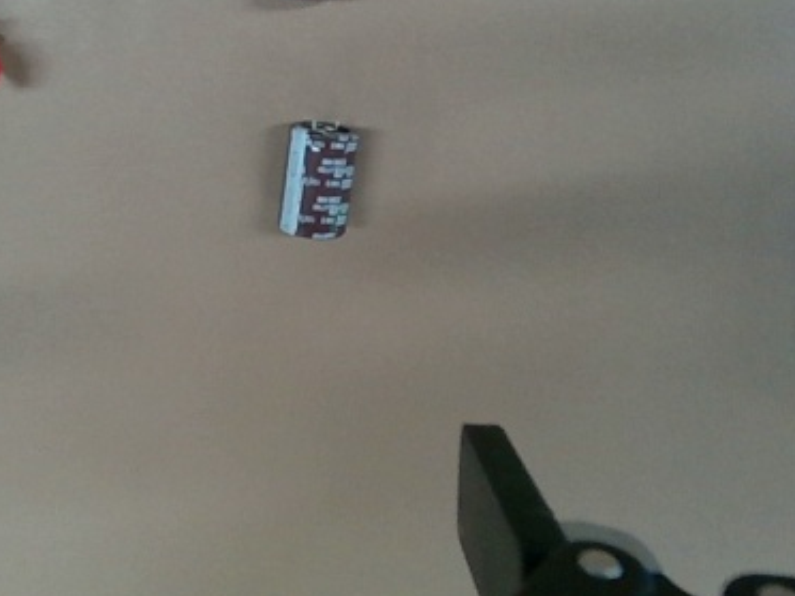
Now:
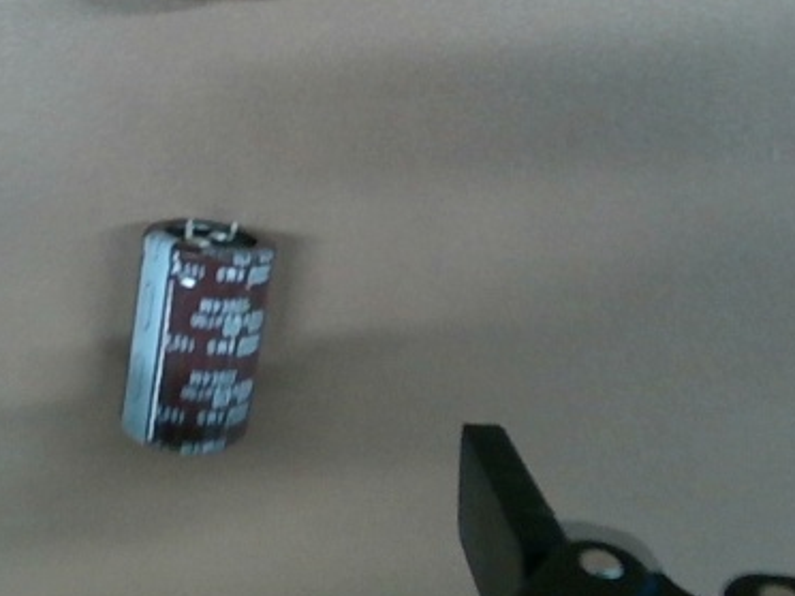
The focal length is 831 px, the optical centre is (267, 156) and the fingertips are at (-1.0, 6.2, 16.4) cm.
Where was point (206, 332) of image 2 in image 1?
[325, 175]
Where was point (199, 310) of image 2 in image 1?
[321, 164]
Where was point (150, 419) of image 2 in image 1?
[295, 221]
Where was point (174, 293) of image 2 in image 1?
[308, 155]
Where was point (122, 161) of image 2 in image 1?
[274, 90]
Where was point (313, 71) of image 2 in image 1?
[379, 38]
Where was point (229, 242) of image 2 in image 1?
[335, 131]
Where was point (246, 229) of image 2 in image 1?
[344, 125]
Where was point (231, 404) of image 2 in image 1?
[339, 214]
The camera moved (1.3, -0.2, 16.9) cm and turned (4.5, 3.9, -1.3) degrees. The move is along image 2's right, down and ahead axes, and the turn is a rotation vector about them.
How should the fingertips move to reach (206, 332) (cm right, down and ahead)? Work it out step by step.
In image 1: (325, 175)
Lens distortion: small
With the camera's turn undone = (325, 175) rotated by (-4.5, -3.9, 1.3) degrees = (267, 241)
Parallax in y = 241 - 332 = -91 px
Pixels from centre = 241 - 156 = 85 px
Depth = (focal length * move down - pixels from centre * move ahead) / parallax = (831 * (-0.2) - 85 * 16.9) / (-91) = (-166.2 - 1436.5) / (-91) = -1602.7 / (-91) = 17.6 cm
Right of the camera = (x - centre x) * depth / focal length = (206 - 267) * 17.6 / 831 = -1.3 cm
Down from the camera = (y - centre y) * depth / focal length = (332 - 156) * 17.6 / 831 = 3.7 cm
Offset = (right, down, depth) - fingertips = (-1.3, 3.7, 17.6) - (-1.0, 6.2, 16.4) = (-0.3, -2.5, 1.2) cm
Between the fingers? no
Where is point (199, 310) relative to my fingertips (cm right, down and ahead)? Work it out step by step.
In image 1: (321, 164)
Lens distortion: small
With the camera's turn undone = (321, 164) rotated by (-4.5, -3.9, 1.3) degrees = (263, 230)
Parallax in y = 230 - 310 = -80 px
Pixels from centre = 230 - 156 = 74 px
Depth = (focal length * move down - pixels from centre * move ahead) / parallax = (831 * (-0.2) - 74 * 16.9) / (-80) = (-166.2 - 1250.6) / (-80) = -1416.8 / (-80) = 17.7 cm
Right of the camera = (x - centre x) * depth / focal length = (199 - 267) * 17.7 / 831 = -1.4 cm
Down from the camera = (y - centre y) * depth / focal length = (310 - 156) * 17.7 / 831 = 3.3 cm
Offset = (right, down, depth) - fingertips = (-1.4, 3.3, 17.7) - (-1.0, 6.2, 16.4) = (-0.4, -2.9, 1.3) cm
Between the fingers? no
